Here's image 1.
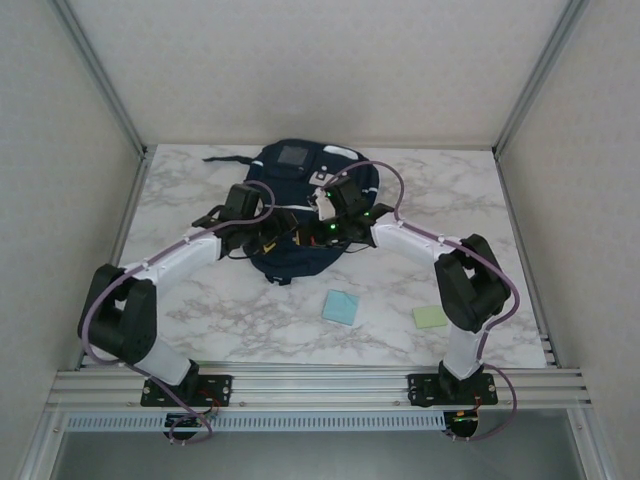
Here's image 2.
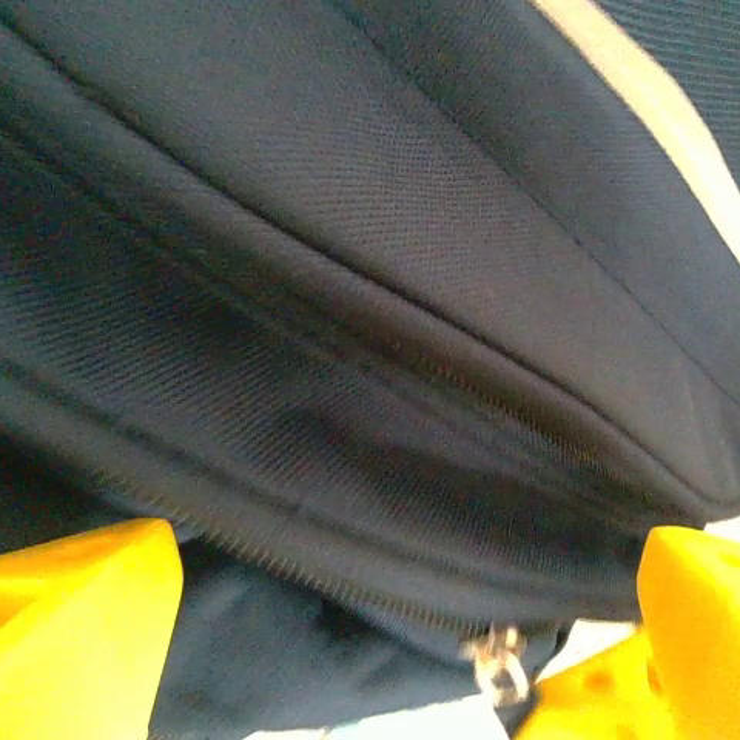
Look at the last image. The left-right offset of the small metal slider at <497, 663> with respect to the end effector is 1.6 centimeters right.
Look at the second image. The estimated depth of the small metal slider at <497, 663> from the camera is 11.1 centimeters.
